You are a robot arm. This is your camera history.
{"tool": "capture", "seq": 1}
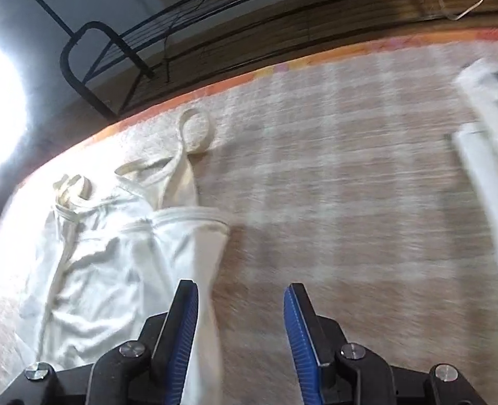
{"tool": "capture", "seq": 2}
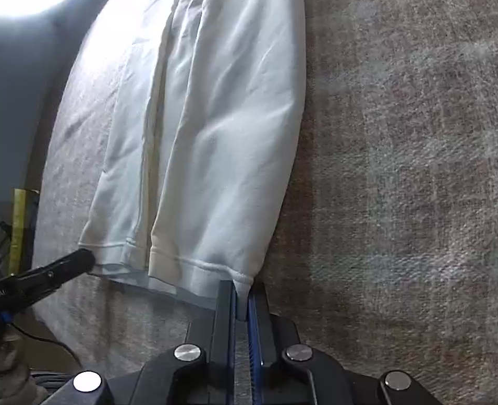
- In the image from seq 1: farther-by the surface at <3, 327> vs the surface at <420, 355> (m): 0.196
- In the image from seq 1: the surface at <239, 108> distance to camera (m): 0.277
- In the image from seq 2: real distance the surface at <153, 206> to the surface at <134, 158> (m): 0.048
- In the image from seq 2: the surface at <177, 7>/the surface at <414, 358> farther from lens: surface at <177, 7>
